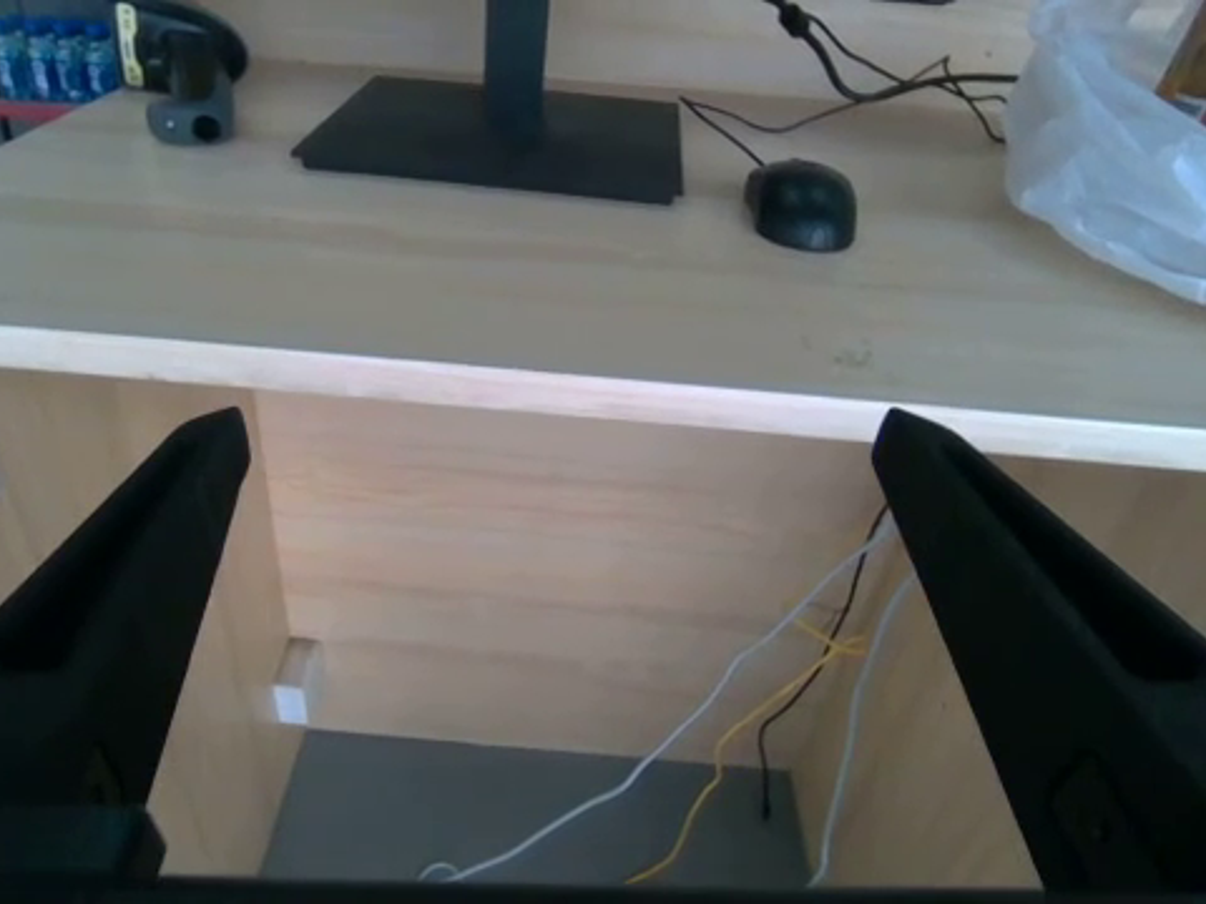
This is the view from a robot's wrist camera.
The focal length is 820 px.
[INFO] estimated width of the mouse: 0.053 metres
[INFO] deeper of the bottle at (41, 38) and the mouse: the bottle
